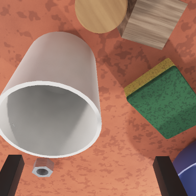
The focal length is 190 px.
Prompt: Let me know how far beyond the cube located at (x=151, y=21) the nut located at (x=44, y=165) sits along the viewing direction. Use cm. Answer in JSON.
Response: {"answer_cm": 15.5}

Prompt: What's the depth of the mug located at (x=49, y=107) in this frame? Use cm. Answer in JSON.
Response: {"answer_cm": 20.9}

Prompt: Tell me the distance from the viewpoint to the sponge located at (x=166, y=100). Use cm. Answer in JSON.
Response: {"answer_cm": 22.2}

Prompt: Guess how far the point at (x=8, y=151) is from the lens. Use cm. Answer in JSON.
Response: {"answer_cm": 30.4}

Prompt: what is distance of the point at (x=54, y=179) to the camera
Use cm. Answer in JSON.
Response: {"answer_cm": 36.3}

